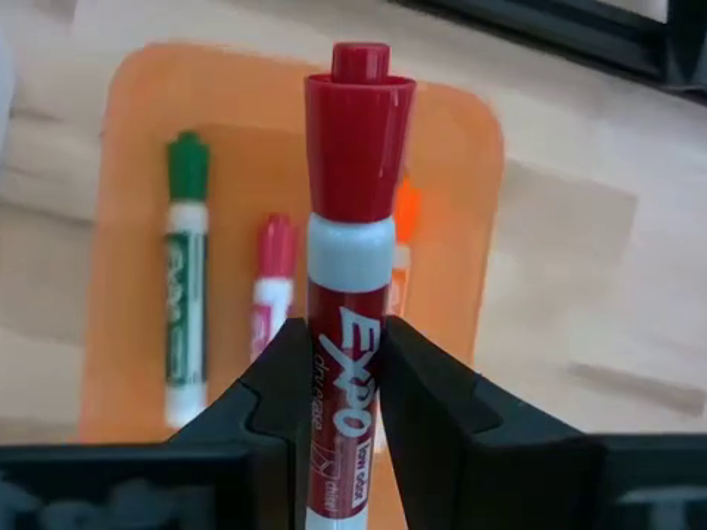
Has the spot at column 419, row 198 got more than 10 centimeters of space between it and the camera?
yep
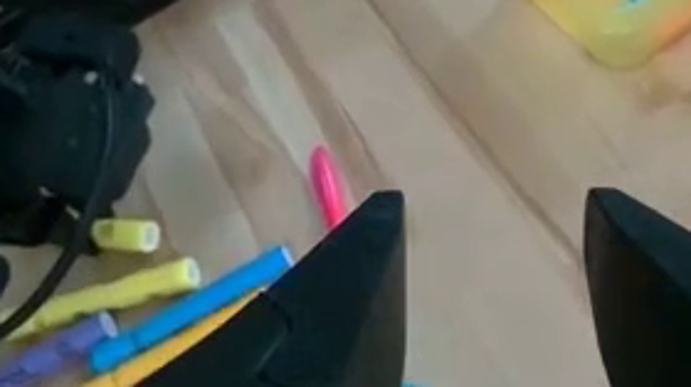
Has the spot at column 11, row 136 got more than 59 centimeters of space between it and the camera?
nope
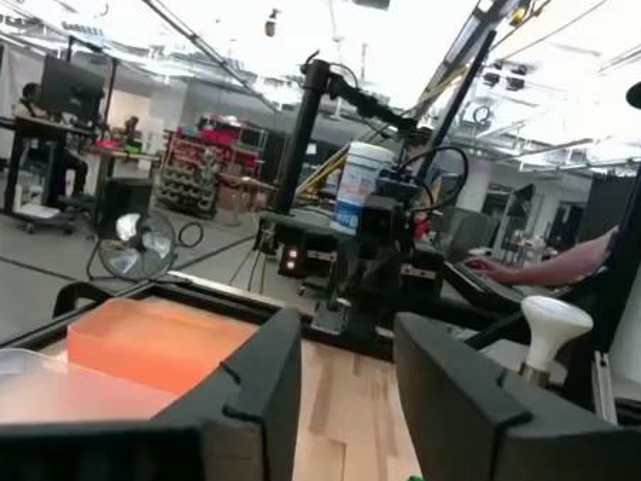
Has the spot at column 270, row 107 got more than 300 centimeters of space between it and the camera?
yep
